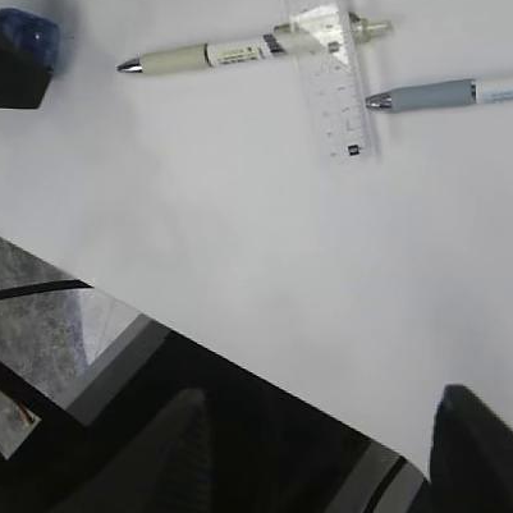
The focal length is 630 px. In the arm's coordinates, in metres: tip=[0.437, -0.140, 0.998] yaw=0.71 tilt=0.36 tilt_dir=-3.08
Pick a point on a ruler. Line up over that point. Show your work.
Ruler: at (317, 15)
Where the gripper would land: (428, 240)
Error right in the image ~ -0.059 m
Error up in the image ~ 0.110 m
Image right, in the arm's axes = (cos(yaw), sin(yaw)) = (cos(0.71), sin(0.71)) = (0.758, 0.652)
Image up, in the arm's axes = (-sin(yaw), cos(yaw)) = (-0.652, 0.758)
Move = error right * image right + error up * image up = -0.059 * (0.758, 0.652) + 0.110 * (-0.652, 0.758) = (-0.116, 0.045) m
Goal = tip + move = (0.437, -0.140) + (-0.116, 0.045) = (0.321, -0.095) m
Distance to move = sqrt((-0.116)**2 + 0.045**2) = 0.124 m
Lined up before moving (within 0.02 m)? 0.124 >= 0.02, so no
